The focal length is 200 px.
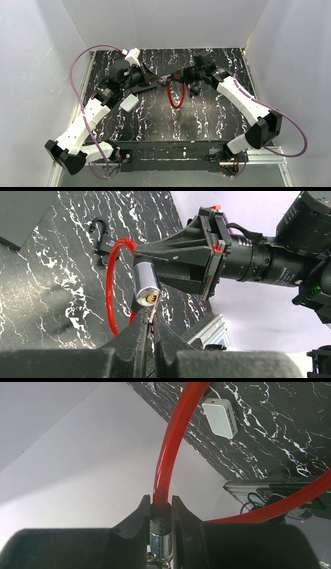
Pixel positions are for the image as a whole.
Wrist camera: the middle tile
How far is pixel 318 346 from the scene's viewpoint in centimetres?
66.2

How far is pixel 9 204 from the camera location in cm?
35.5

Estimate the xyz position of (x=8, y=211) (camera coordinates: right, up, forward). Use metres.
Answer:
(-0.290, 0.136, 0.352)

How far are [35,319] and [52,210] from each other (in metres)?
0.244

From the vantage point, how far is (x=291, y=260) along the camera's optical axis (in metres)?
0.239

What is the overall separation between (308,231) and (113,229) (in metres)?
0.457

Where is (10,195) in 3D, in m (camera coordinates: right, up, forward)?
(-0.293, 0.168, 0.360)

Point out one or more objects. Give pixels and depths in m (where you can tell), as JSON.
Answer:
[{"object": "small black carabiner", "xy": [100, 235], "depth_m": 0.513}, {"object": "tiny silvery key", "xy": [153, 309]}]

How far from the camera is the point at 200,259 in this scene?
0.211 meters

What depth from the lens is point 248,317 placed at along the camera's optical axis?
0.780 m

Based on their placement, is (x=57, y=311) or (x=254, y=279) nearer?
(x=254, y=279)

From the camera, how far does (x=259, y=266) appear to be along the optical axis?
24.0cm

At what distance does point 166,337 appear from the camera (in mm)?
91

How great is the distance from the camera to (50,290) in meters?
0.396

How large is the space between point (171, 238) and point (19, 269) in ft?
1.026

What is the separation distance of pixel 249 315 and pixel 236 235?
604 millimetres

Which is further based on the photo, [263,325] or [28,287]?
[263,325]

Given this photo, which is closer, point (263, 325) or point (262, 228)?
point (262, 228)
